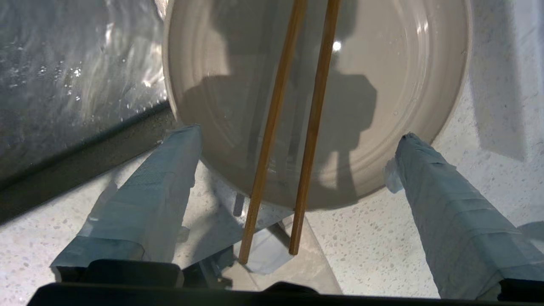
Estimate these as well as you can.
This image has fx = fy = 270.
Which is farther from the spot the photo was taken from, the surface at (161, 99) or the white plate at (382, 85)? the surface at (161, 99)
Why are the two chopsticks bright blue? The chopsticks aren't blue; they are a brown wood colour.
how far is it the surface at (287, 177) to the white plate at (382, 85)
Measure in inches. 3.8 inches
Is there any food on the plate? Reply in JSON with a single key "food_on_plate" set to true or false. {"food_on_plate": false}
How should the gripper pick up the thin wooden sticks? Pinch both gently around the middle
